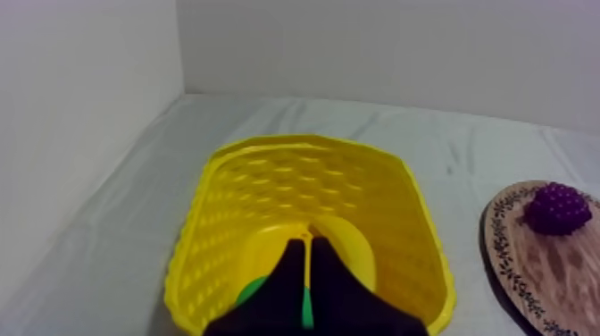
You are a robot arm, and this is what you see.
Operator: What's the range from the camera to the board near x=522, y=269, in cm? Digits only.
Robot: 31.1
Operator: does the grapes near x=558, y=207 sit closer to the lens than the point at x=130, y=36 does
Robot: Yes
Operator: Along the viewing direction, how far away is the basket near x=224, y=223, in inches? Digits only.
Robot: 13.5
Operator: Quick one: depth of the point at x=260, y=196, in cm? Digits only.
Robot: 37.6
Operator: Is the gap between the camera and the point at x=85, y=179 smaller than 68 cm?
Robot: Yes
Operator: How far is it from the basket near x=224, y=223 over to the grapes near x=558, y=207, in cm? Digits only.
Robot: 41.7
